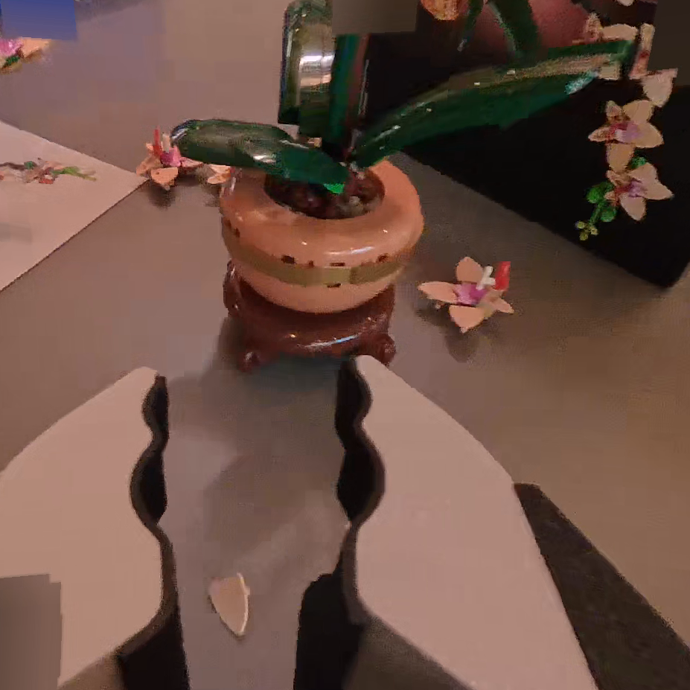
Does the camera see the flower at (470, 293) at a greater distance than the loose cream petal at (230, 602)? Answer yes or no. yes
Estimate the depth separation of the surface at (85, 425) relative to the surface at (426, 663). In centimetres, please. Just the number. 3.4
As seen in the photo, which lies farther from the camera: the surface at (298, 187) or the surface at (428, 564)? surface at (298, 187)
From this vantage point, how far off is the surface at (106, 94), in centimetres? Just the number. 44.1
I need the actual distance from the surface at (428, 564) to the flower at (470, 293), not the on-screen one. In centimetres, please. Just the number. 24.6
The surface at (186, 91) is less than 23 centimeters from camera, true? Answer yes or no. no
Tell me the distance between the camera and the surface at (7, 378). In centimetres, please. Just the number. 24.8
